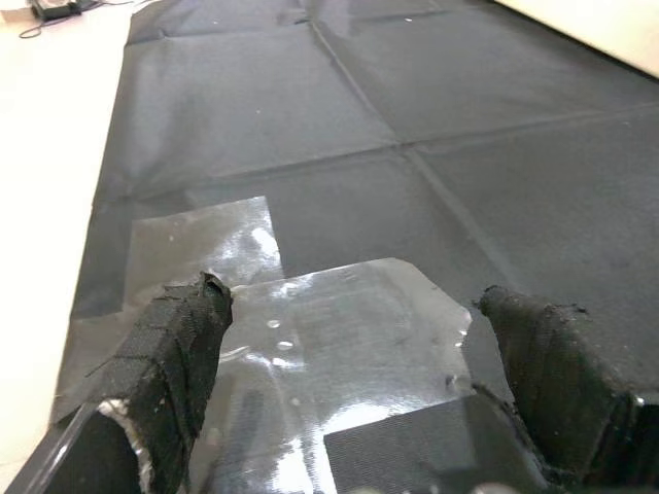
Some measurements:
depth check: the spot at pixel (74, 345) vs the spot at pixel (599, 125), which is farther the spot at pixel (599, 125)
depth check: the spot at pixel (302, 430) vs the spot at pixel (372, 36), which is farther the spot at pixel (372, 36)
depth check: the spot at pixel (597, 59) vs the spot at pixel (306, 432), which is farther the spot at pixel (597, 59)
